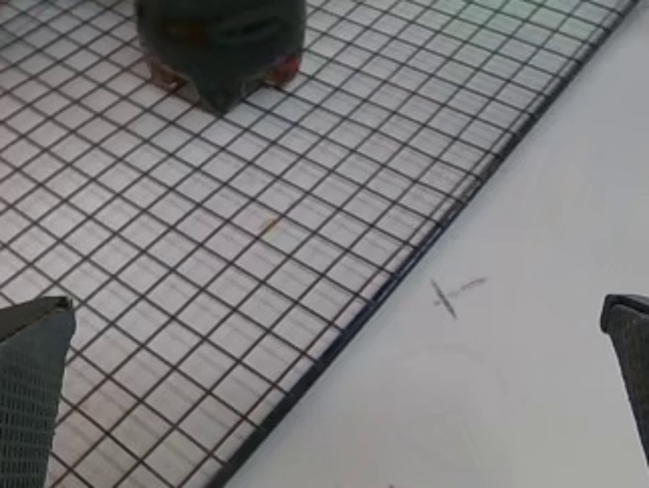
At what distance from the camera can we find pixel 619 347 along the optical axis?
0.337 feet

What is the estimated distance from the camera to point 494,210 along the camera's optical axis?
253mm

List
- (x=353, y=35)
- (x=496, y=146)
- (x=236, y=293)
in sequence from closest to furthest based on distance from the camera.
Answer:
1. (x=236, y=293)
2. (x=496, y=146)
3. (x=353, y=35)

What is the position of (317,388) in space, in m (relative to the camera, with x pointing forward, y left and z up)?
(0.211, 0.002, -0.038)

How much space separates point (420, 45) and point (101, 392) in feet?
0.60

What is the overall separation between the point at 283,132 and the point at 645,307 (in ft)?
0.64

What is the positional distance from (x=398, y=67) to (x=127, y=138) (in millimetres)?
104

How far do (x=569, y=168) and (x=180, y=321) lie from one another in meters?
0.14

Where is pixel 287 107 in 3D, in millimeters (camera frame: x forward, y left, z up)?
(286, 14, 49)

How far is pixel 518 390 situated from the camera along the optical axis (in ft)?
0.69

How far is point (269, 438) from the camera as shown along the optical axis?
0.20 metres

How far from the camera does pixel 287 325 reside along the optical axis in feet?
0.73

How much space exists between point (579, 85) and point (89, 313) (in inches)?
7.45

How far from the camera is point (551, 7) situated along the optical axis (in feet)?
1.07

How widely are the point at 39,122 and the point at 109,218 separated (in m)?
0.06

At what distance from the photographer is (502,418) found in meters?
0.21

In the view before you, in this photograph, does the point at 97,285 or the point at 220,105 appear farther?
the point at 220,105

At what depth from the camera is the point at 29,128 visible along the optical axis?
280 mm

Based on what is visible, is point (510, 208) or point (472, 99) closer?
point (510, 208)

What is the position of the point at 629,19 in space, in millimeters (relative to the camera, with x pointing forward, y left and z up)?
(320, -119, 88)

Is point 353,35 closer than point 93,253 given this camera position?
No

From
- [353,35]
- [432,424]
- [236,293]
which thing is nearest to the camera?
[432,424]

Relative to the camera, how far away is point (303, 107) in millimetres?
286
